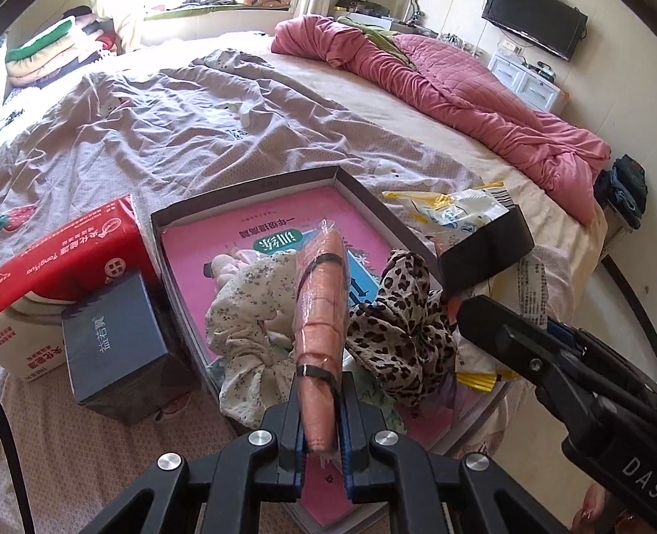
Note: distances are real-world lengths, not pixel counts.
The distance from the spot at pixel x=300, y=336 to the spot at pixel x=364, y=455 is 0.045 m.
Of the spot at pixel x=300, y=336 and the spot at pixel x=356, y=303, the one farther from the camera is the spot at pixel x=356, y=303.
The camera sees the spot at pixel x=542, y=304 at a depth of 0.109 m.
The spot at pixel x=439, y=209 appears at a camera distance of 0.124 m.
The distance between the lens and the spot at pixel x=352, y=476 is 0.063 m.
The depth of the spot at pixel x=551, y=384 is 0.072 m.
